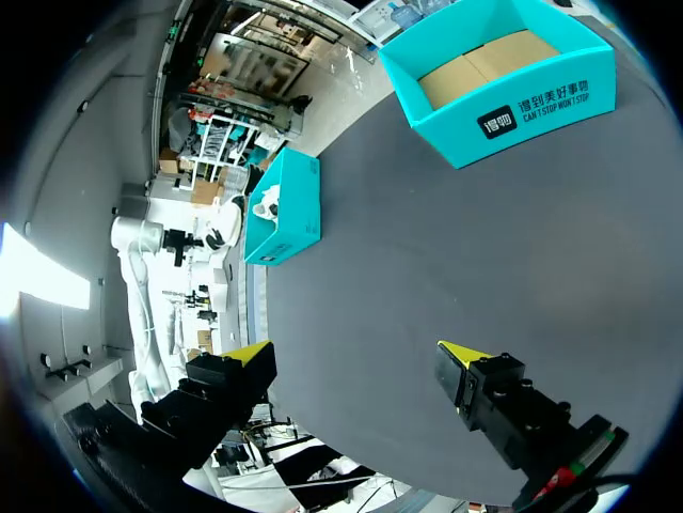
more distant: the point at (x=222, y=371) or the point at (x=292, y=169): The point at (x=292, y=169).
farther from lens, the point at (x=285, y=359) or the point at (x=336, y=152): The point at (x=285, y=359).
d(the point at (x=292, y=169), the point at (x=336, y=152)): 6 inches.
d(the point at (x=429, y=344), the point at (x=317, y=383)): 16 inches.
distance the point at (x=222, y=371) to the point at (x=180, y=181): 217 inches.
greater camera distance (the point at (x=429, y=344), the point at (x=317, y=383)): The point at (x=317, y=383).
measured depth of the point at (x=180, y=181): 141 inches.
